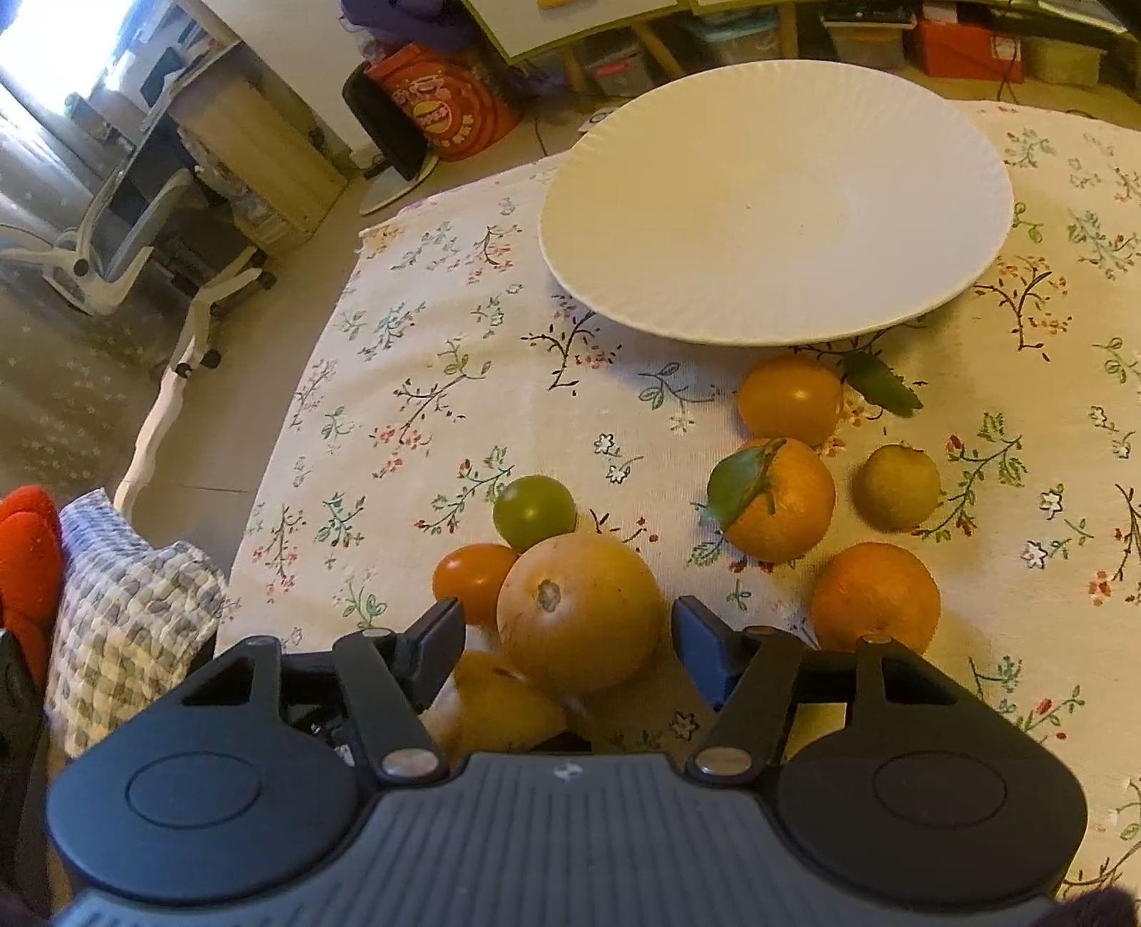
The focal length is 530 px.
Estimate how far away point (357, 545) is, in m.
0.250
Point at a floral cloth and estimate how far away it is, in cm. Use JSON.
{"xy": [428, 399], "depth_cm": 26.4}
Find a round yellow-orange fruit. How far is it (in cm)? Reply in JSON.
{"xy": [578, 612], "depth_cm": 14.5}
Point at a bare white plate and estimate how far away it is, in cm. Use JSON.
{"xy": [778, 200], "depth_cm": 21.1}
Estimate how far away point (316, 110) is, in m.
1.217
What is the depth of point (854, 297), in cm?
14.9
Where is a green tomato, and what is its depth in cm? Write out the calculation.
Pixel: (534, 510)
Opposite edges: (494, 526), (570, 494)
Size in pixels = √((570 − 494)² + (526 − 494)²) = 82 px
True size ≈ 3.0 cm
Distance = focal length × true size / size in pixels = 530 × 3.0 / 82 = 19.4 cm
